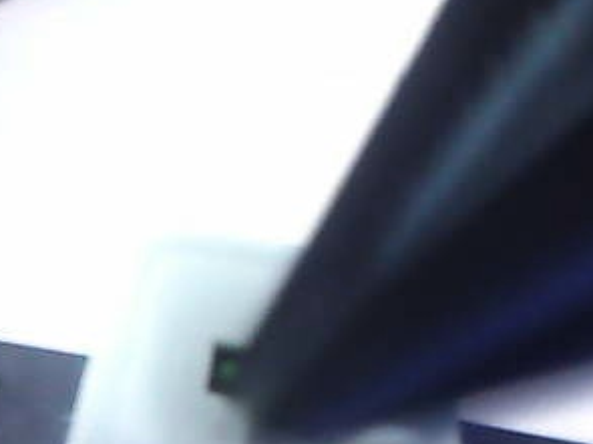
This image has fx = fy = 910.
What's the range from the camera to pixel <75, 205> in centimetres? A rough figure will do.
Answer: That's 20 cm.
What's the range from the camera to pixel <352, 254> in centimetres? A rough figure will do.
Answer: That's 8 cm.
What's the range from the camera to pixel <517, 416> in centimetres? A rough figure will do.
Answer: That's 20 cm.
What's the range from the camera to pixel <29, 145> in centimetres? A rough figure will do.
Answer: That's 20 cm.
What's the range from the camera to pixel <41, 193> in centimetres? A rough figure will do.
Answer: That's 20 cm.
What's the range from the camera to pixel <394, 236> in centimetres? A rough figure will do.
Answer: That's 8 cm.
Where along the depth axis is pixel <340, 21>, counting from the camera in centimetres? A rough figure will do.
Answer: That's 25 cm.
